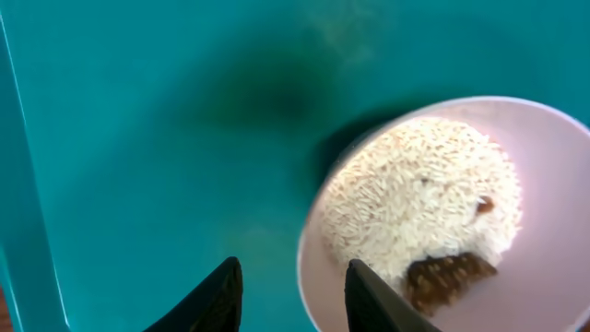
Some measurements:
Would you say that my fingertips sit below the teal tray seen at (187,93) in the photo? yes
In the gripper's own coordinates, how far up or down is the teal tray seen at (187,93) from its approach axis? up by 0.04 m
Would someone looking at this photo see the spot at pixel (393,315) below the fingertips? yes
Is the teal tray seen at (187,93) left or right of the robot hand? left
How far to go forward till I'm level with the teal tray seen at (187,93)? 0.07 m
